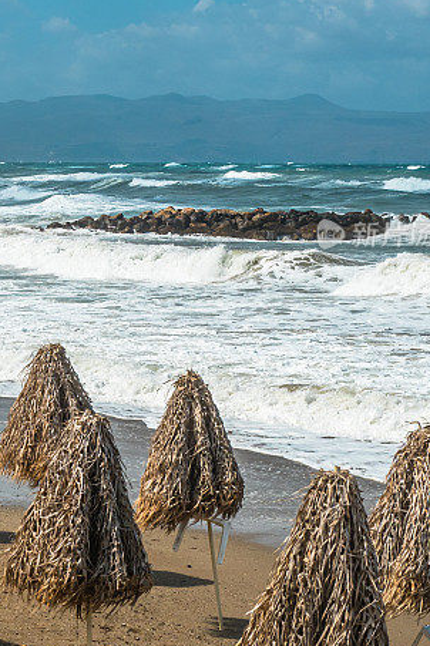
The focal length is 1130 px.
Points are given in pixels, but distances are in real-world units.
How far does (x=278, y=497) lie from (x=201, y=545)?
130cm

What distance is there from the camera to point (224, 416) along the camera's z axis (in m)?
15.3

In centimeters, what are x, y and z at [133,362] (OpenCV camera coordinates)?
(-127, 61, 1761)

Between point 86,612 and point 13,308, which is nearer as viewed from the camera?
point 86,612

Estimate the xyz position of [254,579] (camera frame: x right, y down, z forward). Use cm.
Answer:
(31, 209, 944)

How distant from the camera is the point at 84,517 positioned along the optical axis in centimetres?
617

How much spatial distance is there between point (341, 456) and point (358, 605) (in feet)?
27.1

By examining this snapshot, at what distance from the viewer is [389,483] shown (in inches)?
273

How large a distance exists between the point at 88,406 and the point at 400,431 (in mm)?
6059

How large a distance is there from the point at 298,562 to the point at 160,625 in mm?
3827

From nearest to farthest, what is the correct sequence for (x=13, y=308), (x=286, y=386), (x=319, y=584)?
(x=319, y=584) → (x=286, y=386) → (x=13, y=308)

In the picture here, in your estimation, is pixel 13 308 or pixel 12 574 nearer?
pixel 12 574

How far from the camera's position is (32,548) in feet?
20.5

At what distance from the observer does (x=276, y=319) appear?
76.0 ft

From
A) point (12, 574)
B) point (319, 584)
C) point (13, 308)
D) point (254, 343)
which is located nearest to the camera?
point (319, 584)

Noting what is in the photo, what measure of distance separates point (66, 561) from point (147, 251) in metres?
29.7

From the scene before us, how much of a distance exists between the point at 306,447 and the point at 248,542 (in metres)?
3.42

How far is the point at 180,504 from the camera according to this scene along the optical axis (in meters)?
8.09

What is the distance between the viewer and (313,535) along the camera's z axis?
502 cm

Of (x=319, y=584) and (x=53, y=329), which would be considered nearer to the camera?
(x=319, y=584)

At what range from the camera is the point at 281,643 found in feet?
16.5

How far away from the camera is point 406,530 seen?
670 centimetres

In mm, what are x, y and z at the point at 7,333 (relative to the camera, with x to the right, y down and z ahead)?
(-3749, 197, 20363)
